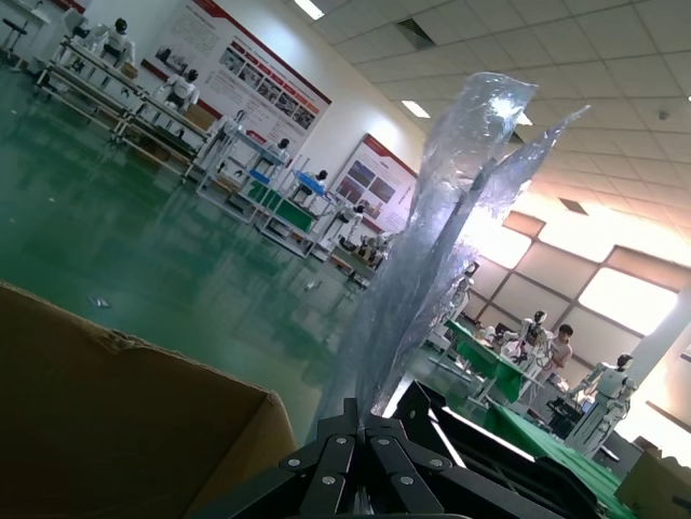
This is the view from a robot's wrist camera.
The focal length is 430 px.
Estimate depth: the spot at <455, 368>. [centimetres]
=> About 638.4 cm.
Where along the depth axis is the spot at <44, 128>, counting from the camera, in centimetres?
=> About 409.9 cm.
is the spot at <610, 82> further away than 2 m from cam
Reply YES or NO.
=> YES.
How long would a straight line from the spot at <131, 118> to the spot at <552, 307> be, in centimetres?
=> About 732.8 cm.
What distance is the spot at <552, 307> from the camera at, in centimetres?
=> About 738.2 cm.
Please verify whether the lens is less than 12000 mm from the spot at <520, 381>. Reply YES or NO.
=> YES.
